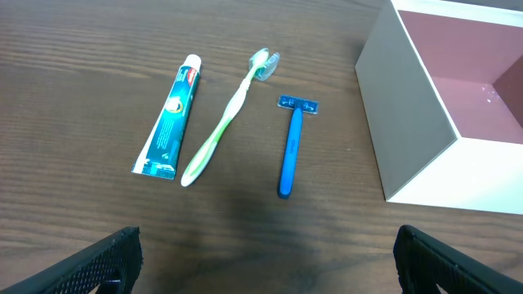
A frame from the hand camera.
Question: If the arm reached for the image centre instead of the toothpaste, which way would it need to shift to reach the toothpaste, left or right?
Answer: left

Question: Suppose the image is cut down the middle and the two halves trade places. Would the toothpaste then sit in the right-hand half?
Answer: yes

